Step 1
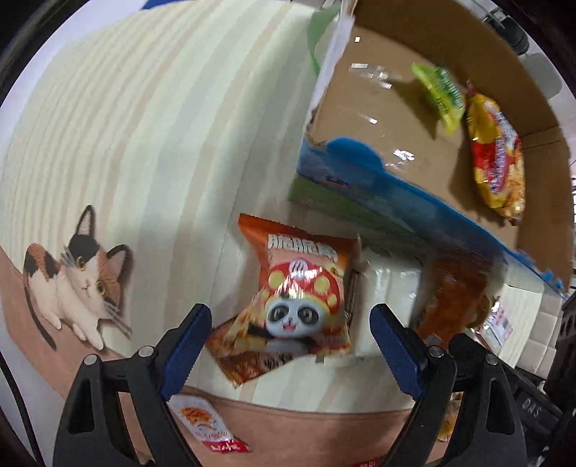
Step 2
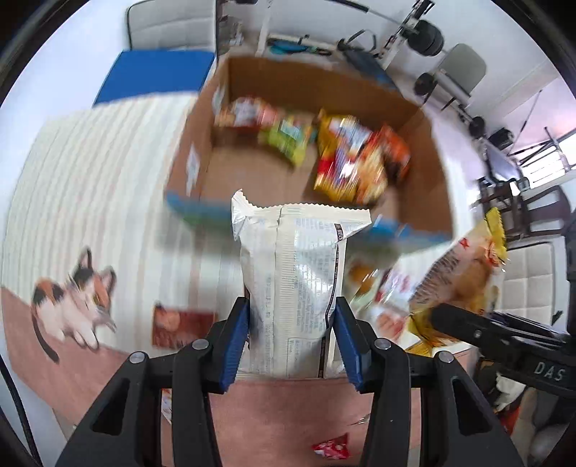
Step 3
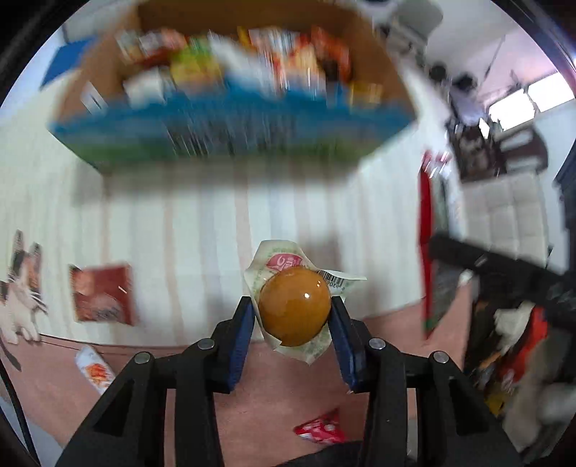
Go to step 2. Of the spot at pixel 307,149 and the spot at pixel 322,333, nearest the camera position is the spot at pixel 322,333.
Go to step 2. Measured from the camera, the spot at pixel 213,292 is 277 millimetres away.
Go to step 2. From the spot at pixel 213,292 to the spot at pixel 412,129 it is 414 millimetres.
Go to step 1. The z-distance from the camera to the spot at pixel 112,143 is 142 millimetres.
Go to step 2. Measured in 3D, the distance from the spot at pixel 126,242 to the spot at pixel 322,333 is 300 millimetres.
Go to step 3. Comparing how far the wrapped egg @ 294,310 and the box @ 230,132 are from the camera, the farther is the box.
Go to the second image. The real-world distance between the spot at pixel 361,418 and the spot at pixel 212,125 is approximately 532 millimetres.
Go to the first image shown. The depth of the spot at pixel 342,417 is 178 millimetres.
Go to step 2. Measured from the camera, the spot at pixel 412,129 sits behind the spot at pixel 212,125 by 44 millimetres.
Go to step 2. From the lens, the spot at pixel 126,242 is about 261 millimetres away.
